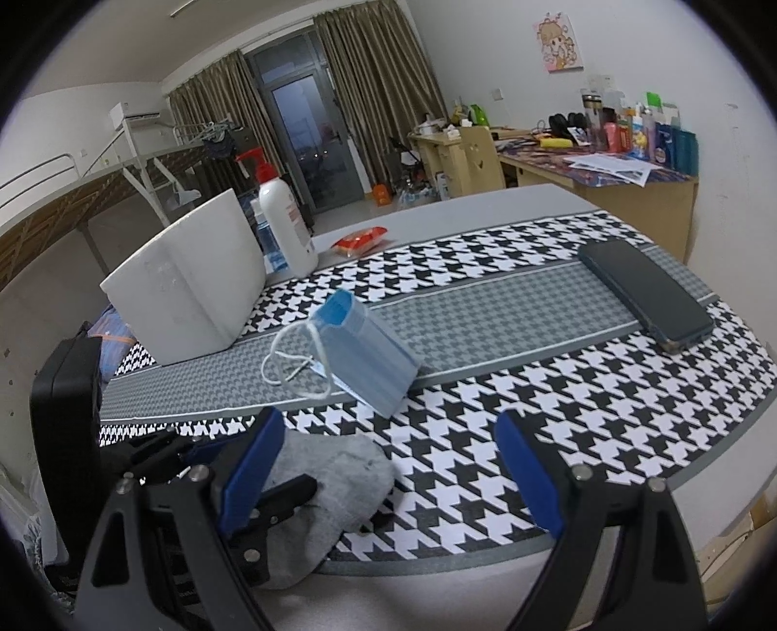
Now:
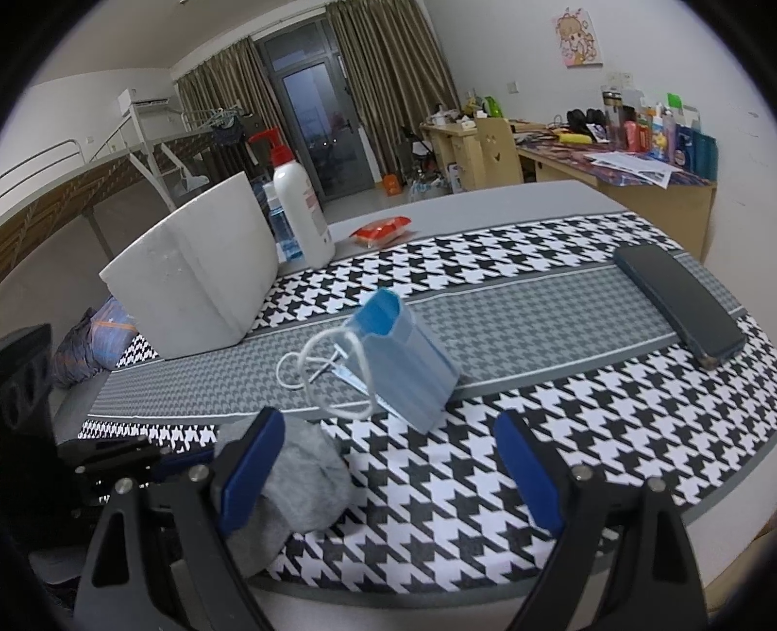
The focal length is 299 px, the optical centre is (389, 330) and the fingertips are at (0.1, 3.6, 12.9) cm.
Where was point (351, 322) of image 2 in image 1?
[314, 317]
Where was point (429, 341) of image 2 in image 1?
[383, 333]
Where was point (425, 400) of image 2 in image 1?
[386, 387]
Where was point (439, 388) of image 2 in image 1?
[398, 376]
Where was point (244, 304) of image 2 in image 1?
[233, 312]
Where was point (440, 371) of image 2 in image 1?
[398, 361]
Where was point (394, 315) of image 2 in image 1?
[348, 308]
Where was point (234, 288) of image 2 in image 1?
[224, 298]
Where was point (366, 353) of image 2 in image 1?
[324, 341]
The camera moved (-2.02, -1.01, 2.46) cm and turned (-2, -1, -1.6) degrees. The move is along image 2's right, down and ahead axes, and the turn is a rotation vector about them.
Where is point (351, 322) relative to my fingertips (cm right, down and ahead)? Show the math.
Same point in image 1: (314, 317)
Lens distortion: small
Corrected for the turn = (314, 317) rotated by (2, 1, 1.6) degrees = (320, 305)
Disparity in x = 320 - 351 = -31 px
Pixels from centre = 320 - 389 = -69 px
Depth = (focal length × move right - pixels from centre × move ahead) / disparity = (299 × (-2.02) - (-69) × 2.46) / (-31) = (-603.98 - (-169.74)) / (-31) = -434.24 / (-31) = 14.0 cm
Right of the camera = (x - centre x) × depth / focal length = (351 - 389) × 14.0 / 299 = -1.8 cm
Down from the camera = (y - centre y) × depth / focal length = (322 - 330) × 14.0 / 299 = -0.4 cm
From the fingertips = (right, down, depth) - fingertips = (-1.8, -0.4, 14.0) - (0.1, 3.6, 12.9) = (-1.9, -4.0, 1.1) cm
If I closed now, would that point be between the fingertips? no
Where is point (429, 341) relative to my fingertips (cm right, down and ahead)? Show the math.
Same point in image 1: (383, 333)
Lens distortion: small
Corrected for the turn = (383, 333) rotated by (2, 1, 1.6) degrees = (388, 322)
Disparity in x = 388 - 429 = -41 px
Pixels from centre = 388 - 389 = -1 px
Depth = (focal length × move right - pixels from centre × move ahead) / disparity = (299 × (-2.02) - (-1) × 2.46) / (-41) = (-603.98 - (-2.46)) / (-41) = -601.52 / (-41) = 14.7 cm
Right of the camera = (x - centre x) × depth / focal length = (429 - 389) × 14.7 / 299 = 2.0 cm
Down from the camera = (y - centre y) × depth / focal length = (341 - 330) × 14.7 / 299 = 0.5 cm
From the fingertips = (right, down, depth) - fingertips = (2.0, 0.5, 14.7) - (0.1, 3.6, 12.9) = (1.9, -3.1, 1.8) cm
If I closed now, would that point be between the fingertips? no
